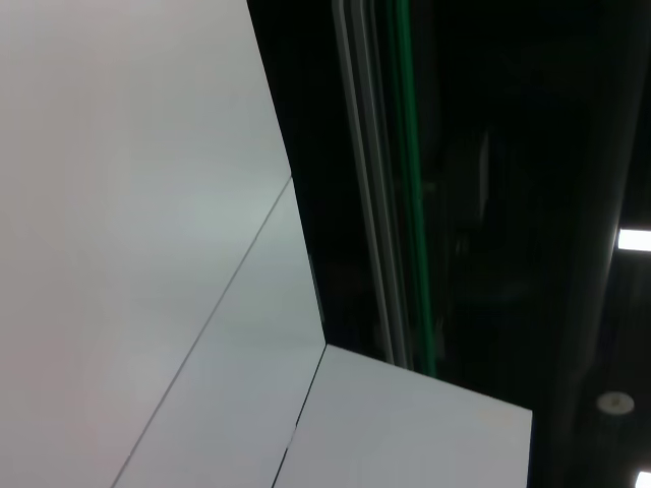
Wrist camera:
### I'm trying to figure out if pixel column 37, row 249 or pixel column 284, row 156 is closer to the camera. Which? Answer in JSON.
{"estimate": "pixel column 37, row 249"}

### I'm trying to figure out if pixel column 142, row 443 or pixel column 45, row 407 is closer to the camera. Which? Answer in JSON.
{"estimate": "pixel column 45, row 407"}

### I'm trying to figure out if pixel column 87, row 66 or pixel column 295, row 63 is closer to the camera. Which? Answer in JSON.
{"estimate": "pixel column 87, row 66"}

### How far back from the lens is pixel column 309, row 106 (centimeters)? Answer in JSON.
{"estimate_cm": 241}

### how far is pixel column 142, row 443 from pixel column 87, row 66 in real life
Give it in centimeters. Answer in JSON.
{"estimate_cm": 35}

